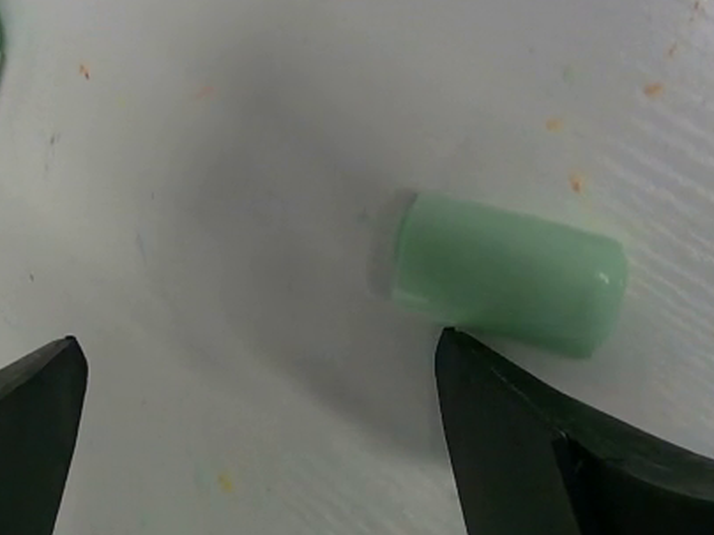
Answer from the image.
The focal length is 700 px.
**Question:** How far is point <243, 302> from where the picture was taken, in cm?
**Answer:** 16.7 centimeters

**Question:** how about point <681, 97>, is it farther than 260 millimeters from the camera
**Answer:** no

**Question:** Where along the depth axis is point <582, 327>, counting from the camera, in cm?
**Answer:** 14.6 centimeters

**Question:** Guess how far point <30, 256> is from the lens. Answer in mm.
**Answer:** 182 millimeters

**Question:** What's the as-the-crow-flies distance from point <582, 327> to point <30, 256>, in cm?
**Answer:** 13.9 centimeters

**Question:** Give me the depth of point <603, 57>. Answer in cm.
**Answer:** 13.5 centimeters

